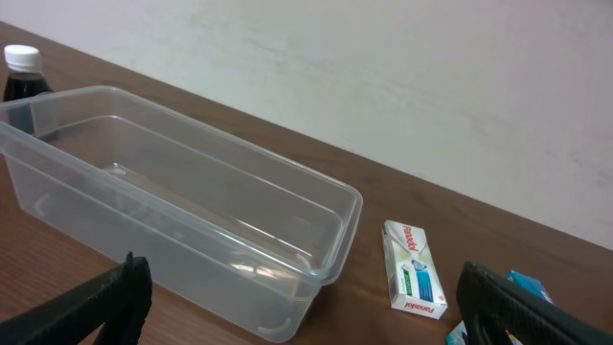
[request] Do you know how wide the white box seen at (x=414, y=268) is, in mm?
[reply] 52mm
